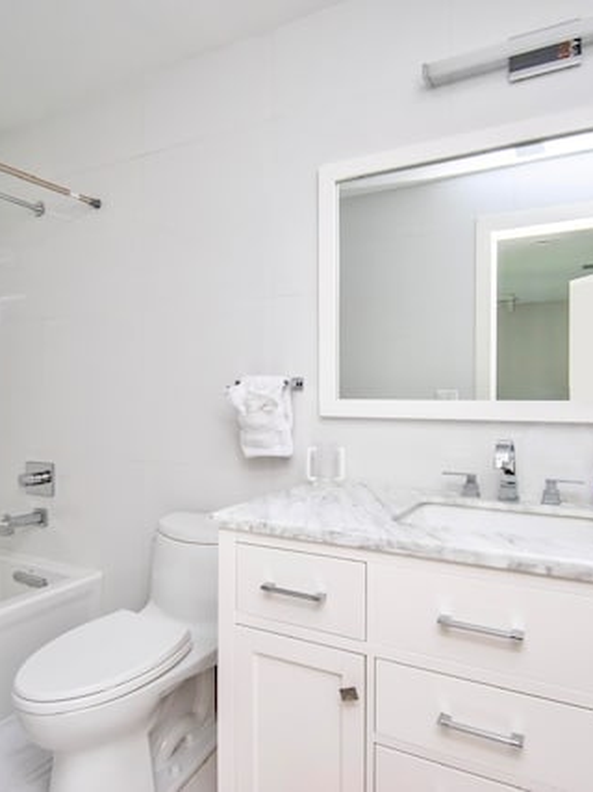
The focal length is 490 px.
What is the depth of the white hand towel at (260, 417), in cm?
153.3
